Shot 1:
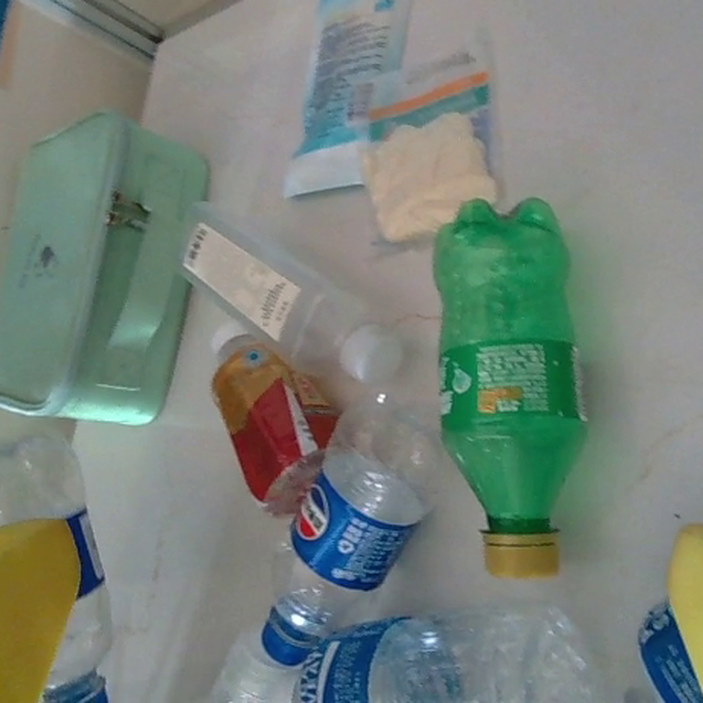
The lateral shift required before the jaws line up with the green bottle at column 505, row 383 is 5.2 cm right.
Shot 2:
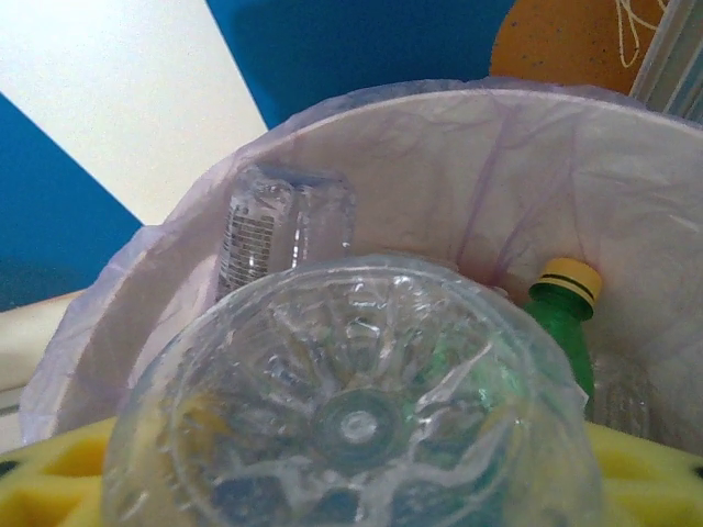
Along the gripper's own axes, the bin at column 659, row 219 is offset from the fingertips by 12.4 cm right, 1.0 cm up and 9.6 cm forward.
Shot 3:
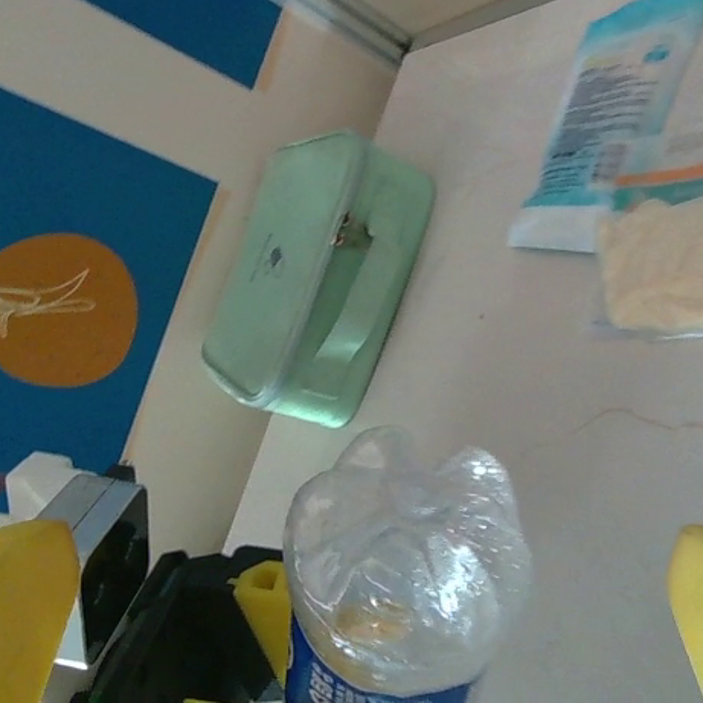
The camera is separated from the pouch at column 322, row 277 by 48.3 cm.
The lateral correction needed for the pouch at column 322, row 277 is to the left.
